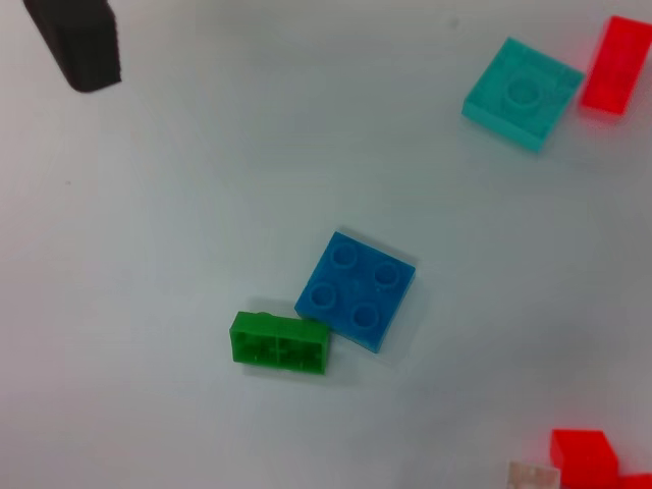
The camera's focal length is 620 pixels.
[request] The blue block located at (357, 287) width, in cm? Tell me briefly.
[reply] The blue block located at (357, 287) is approximately 3.0 cm in width.
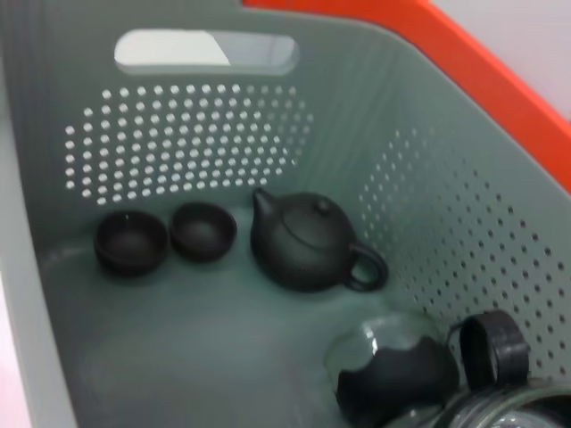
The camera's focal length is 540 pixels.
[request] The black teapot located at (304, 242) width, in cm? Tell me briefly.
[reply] The black teapot located at (304, 242) is approximately 8.7 cm in width.
